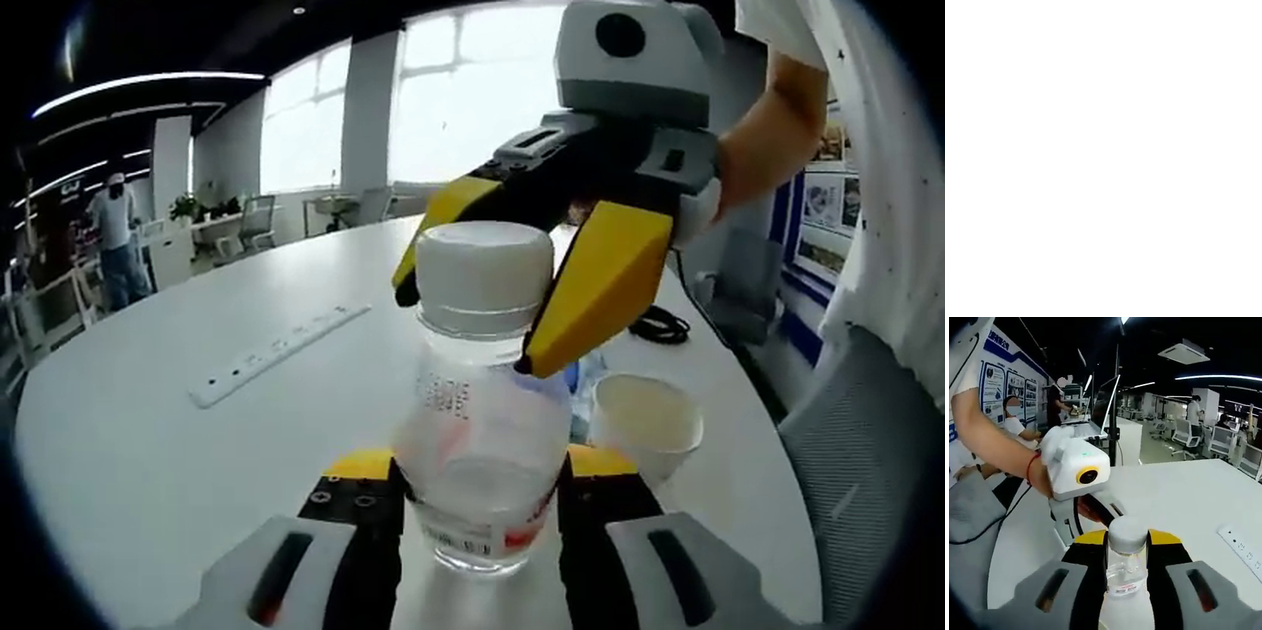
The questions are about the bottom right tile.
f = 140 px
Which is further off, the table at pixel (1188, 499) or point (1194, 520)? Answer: the table at pixel (1188, 499)
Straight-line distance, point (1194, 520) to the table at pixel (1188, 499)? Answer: 3.8 inches
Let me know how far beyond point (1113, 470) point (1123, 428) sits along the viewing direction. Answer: 49.7 inches
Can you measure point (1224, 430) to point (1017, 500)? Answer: 123.1 inches
